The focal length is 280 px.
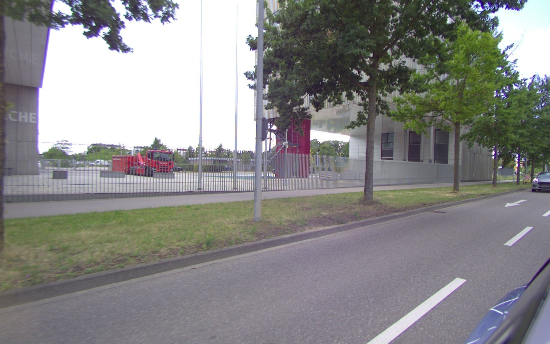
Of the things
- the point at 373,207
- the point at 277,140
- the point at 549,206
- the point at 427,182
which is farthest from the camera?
the point at 277,140

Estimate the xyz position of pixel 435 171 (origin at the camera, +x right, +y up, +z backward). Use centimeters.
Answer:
(1851, -30, -3199)

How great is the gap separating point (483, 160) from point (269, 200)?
46427mm

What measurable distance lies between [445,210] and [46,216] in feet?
41.9

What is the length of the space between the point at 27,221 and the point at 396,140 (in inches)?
1831

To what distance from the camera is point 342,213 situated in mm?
8506

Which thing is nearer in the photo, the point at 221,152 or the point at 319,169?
the point at 221,152

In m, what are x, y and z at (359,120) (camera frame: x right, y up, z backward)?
(4.16, 2.16, -13.35)

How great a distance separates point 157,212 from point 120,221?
1.63m

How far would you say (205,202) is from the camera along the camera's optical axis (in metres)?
10.8

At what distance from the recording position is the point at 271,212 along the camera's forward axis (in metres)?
8.71

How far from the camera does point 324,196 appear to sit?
13.8 meters

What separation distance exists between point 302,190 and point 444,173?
25178 mm

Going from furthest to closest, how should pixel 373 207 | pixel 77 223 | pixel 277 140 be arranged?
pixel 277 140
pixel 373 207
pixel 77 223

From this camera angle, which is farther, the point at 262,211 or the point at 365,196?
the point at 365,196

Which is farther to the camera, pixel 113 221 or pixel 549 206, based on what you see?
pixel 549 206

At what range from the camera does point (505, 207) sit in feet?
37.8

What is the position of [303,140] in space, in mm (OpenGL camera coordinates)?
(3991, 3393, -35084)

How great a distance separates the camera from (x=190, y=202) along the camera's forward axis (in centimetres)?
1083

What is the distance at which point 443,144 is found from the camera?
132ft

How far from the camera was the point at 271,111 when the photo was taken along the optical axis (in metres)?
11.2

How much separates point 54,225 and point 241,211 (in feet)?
15.3

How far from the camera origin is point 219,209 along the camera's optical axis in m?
9.23
